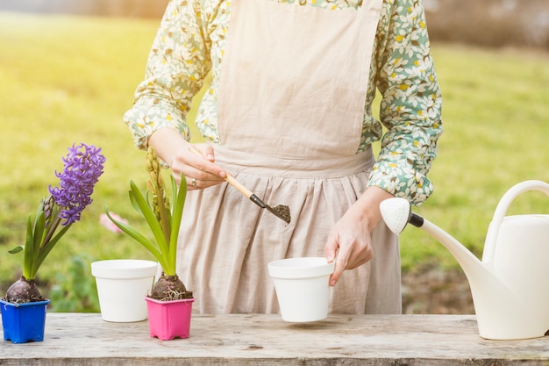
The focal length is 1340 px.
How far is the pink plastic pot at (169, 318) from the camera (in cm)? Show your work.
Edge pixels: (145, 299), (194, 299)
Physical size: about 8.6 cm
Apparent size = 194 - 145 = 49 px
Distance from the camera = focal length * physical size / apparent size = 1340 * 8.6 / 49 = 235.2 cm
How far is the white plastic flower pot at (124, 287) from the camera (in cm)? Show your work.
Edge pixels: (91, 269), (158, 269)
Physical size: about 12.4 cm
Apparent size = 158 - 91 = 67 px
Distance from the camera = focal length * physical size / apparent size = 1340 * 12.4 / 67 = 248.0 cm
